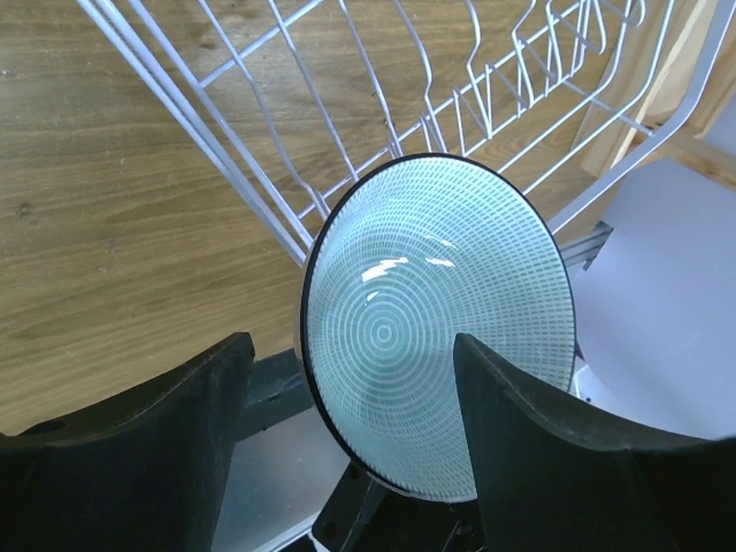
So how far away from us is the spot at (497,159) in this picture? No need to be exact.
17 in
depth from camera for the wooden tabletop seen at (116,230)
No need to be exact.
10 in
The bowl seen at (437,323) — depth? No need to be exact.
7 in
Camera-to-spot at (382,422) range? No need to be exact.
6 in
how far away is the spot at (554,191) from the camera in this shot
No need to be exact.
22 in
